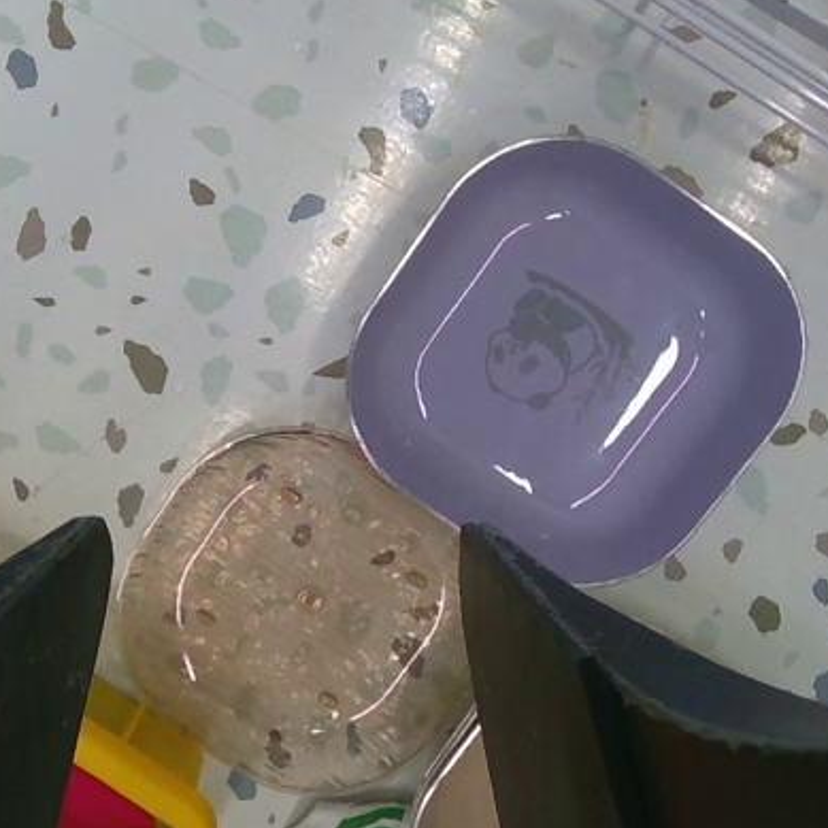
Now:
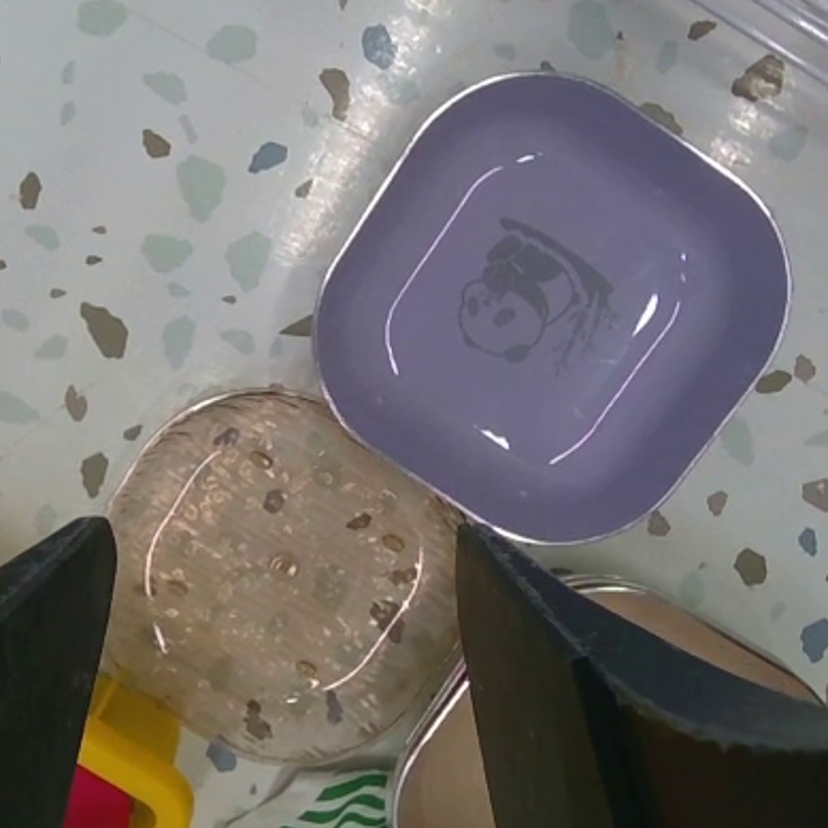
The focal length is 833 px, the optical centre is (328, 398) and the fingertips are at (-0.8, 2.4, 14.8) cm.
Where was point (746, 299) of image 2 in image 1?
[762, 354]
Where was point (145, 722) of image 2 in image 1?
[171, 747]
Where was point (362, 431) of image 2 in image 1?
[390, 470]
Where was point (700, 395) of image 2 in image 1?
[717, 445]
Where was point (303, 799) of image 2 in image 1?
out of view
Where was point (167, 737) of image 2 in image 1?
[191, 762]
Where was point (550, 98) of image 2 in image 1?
[577, 161]
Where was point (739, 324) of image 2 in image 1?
[755, 378]
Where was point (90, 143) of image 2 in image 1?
[139, 190]
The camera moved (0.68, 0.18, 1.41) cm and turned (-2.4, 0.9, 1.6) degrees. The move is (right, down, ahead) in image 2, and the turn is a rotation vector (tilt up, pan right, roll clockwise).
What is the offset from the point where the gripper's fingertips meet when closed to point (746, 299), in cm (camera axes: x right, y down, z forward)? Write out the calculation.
Same point in image 1: (762, 354)
Lens distortion: small
With the camera's turn undone = (762, 354) rotated by (2.4, -0.9, -1.6) degrees = (745, 308)
Disparity in y = 308 - 299 = 9 px, too small to triangulate
Estimated depth ~ 29.3 cm
Right of the camera = (x - centre x) * depth / focal length = (746 - 328) * 29.3 / 833 = 14.7 cm
Down from the camera = (y - centre y) * depth / focal length = (299 - 398) * 29.3 / 833 = -3.5 cm
Offset = (right, down, depth) - fingertips = (14.7, -3.5, 29.3) - (-0.8, 2.4, 14.8) = (15.5, -5.9, 14.5) cm
Would closing now pinch that exact spot? no
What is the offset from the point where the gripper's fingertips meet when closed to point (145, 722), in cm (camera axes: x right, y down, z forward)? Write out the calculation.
Same point in image 1: (171, 747)
Lens distortion: small
With the camera's turn undone = (171, 747) rotated by (2.4, -0.9, -1.6) degrees = (169, 712)
Disparity in x = 169 - 145 = 24 px
Pixels from centre = 169 - 328 = -159 px
Depth = (focal length * move right - pixels from centre * move ahead) / disparity = (833 * 0.68 - (-159) * 1.41) / 24 = (566.44 - (-224.19)) / 24 = 790.63 / 24 = 32.9 cm
Right of the camera = (x - centre x) * depth / focal length = (145 - 328) * 32.9 / 833 = -7.2 cm
Down from the camera = (y - centre y) * depth / focal length = (722 - 398) * 32.9 / 833 = 12.8 cm
Offset = (right, down, depth) - fingertips = (-7.2, 12.8, 32.9) - (-0.8, 2.4, 14.8) = (-6.4, 10.4, 18.1) cm
Would closing now pinch that exact spot? no
